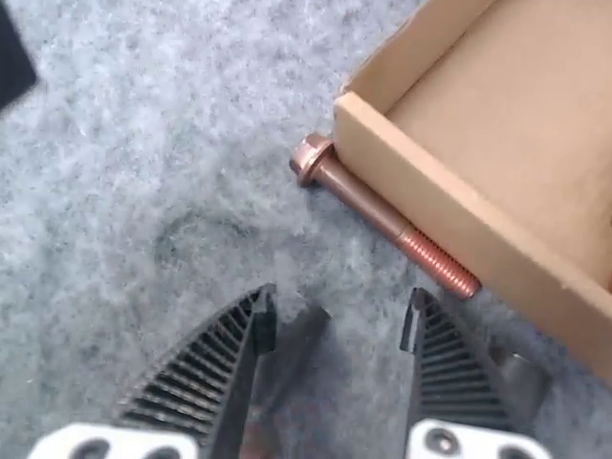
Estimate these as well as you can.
<question>Next, the distance between the copper bolt at pixel (382, 216) and the cardboard box at pixel (448, 207).</question>
<answer>1.2 inches</answer>
<question>How far away from the viewer does the copper bolt at pixel (382, 216) sit?</question>
<answer>5.8 inches</answer>
<question>Estimate how far from the lens pixel (140, 331) is.</question>
<answer>5.6 inches</answer>
<question>I want the depth gap: how far behind the cardboard box at pixel (448, 207) is pixel (186, 263)?</question>
<answer>1.2 inches</answer>
<question>Find the depth of pixel (486, 415).</question>
<answer>3.3 inches</answer>
